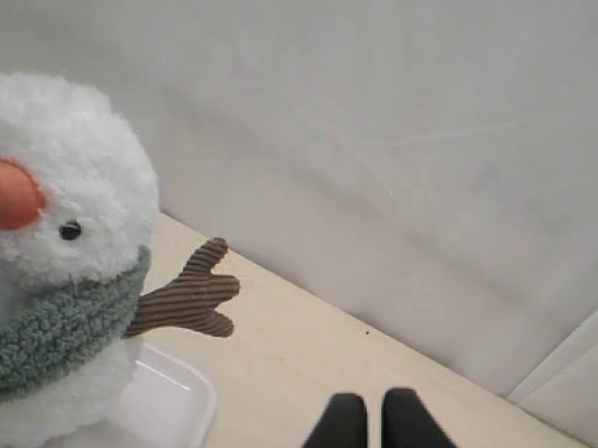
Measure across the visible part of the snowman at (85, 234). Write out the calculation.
Actual size ≈ 16.9 cm
Opposite edges: (85, 86), (85, 425)
Apparent size = 425 - 86 = 339 px
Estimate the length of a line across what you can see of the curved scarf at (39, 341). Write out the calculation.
Actual size ≈ 3.4 cm
Opposite edges: (22, 309), (58, 378)
Apparent size = √((58 - 22)² + (378 - 309)²) = 78 px
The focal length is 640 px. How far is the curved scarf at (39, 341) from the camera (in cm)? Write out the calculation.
Distance from the camera = focal length × actual size / apparent size = 640 × 3.4 / 78 = 27.9 cm
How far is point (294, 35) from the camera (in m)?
0.624
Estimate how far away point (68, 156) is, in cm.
27.3
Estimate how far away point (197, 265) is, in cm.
34.6
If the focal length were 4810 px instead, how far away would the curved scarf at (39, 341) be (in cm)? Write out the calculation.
Distance from the camera = focal length × actual size / apparent size = 4810 × 3.4 / 78 = 209.7 cm
